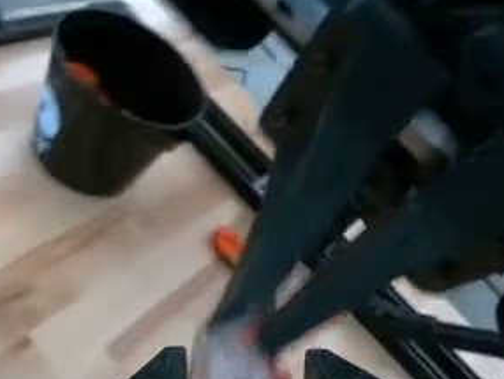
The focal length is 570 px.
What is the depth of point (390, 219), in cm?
12.7
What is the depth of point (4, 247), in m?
0.464
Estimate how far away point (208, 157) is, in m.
0.669
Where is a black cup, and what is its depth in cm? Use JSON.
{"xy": [111, 124], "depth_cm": 45.8}
